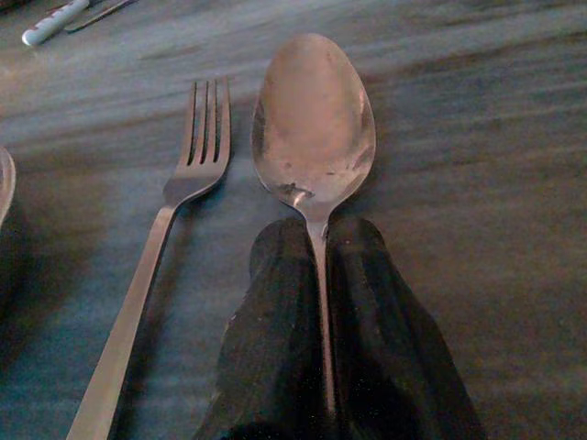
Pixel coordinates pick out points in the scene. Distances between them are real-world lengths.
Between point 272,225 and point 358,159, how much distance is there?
3.6cm

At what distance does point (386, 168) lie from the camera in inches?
4.49

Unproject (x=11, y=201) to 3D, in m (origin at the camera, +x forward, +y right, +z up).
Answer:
(0.111, -0.086, 0.004)

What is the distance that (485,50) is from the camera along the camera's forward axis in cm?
14.0

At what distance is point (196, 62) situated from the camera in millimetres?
191

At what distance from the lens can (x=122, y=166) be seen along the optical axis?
0.485 feet

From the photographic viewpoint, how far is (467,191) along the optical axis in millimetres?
103

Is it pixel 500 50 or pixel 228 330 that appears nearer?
pixel 228 330

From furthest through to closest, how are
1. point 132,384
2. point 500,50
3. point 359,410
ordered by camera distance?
1. point 500,50
2. point 132,384
3. point 359,410

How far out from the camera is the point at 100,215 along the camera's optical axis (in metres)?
0.13

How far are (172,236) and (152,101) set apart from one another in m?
0.09

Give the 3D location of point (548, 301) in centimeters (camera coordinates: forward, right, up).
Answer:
(8.1, 5.6, -1.9)

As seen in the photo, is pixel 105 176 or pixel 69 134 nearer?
pixel 105 176

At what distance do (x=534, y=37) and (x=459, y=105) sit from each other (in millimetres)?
47

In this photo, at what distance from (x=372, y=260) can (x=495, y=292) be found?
0.104 ft

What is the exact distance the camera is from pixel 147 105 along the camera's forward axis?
0.570 feet

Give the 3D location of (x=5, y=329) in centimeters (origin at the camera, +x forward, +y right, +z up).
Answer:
(11.1, -8.7, -3.4)

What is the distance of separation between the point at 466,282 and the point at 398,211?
0.03m

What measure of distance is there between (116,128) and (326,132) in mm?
104

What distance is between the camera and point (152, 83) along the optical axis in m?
0.19

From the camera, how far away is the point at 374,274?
0.240ft

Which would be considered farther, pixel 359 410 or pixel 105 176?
pixel 105 176

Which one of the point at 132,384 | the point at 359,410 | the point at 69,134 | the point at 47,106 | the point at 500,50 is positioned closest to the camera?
the point at 359,410
